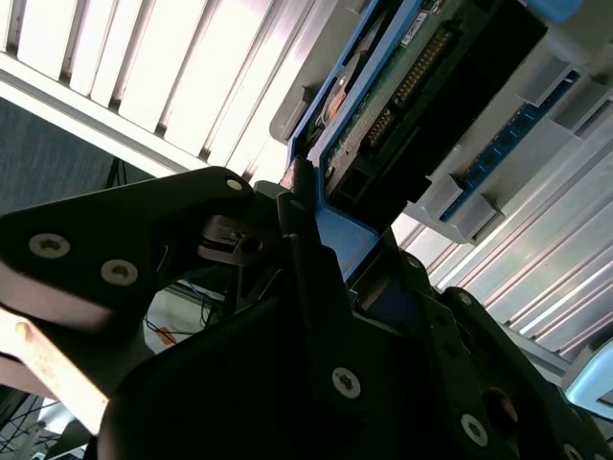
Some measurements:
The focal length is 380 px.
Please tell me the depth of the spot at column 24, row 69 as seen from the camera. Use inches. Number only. 11.4
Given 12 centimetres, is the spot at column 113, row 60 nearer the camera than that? no
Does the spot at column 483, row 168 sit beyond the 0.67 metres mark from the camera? no
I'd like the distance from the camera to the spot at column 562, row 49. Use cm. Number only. 14.4
